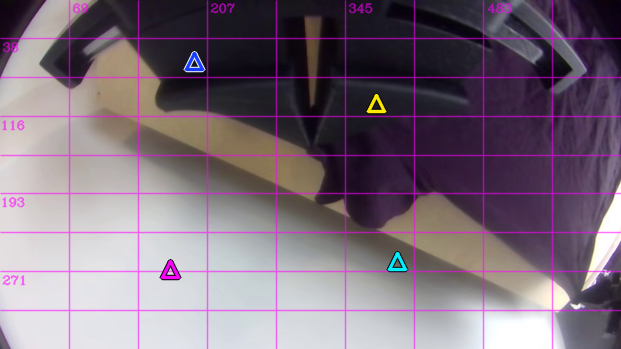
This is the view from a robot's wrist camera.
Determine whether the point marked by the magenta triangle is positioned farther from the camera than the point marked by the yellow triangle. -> yes
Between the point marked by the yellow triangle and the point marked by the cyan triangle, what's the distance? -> 36.9 centimetres
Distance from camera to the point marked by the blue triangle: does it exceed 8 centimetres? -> no
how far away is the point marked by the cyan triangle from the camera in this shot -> 36.1 centimetres
